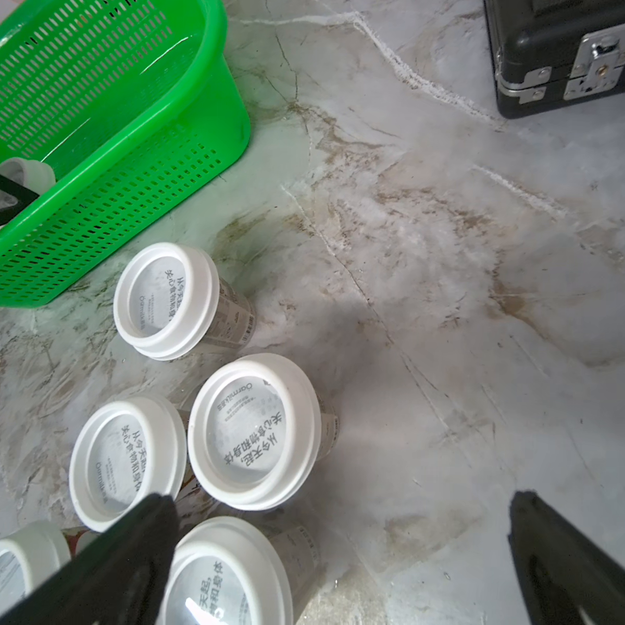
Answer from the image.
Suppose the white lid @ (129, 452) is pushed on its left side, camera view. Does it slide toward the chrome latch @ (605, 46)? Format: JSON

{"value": "yes"}

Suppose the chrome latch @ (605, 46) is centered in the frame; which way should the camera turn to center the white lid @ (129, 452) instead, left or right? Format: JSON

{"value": "left"}

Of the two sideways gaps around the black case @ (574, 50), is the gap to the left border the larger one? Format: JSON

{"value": "yes"}

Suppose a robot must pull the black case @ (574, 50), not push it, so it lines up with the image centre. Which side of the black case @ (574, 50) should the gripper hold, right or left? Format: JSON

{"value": "left"}

